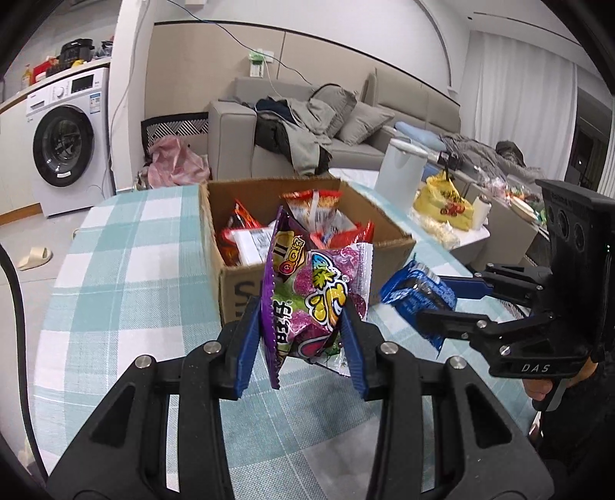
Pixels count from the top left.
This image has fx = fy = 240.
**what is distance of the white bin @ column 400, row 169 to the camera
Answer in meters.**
About 0.845 m.

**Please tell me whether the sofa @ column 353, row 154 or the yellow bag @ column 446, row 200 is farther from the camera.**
The sofa.

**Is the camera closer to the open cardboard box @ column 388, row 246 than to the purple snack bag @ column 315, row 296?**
No.

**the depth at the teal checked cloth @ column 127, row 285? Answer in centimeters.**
About 29.6 cm.

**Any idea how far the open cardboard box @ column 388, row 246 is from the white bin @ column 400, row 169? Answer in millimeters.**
About 702 mm.

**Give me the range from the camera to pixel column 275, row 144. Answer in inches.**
About 65.6 in.

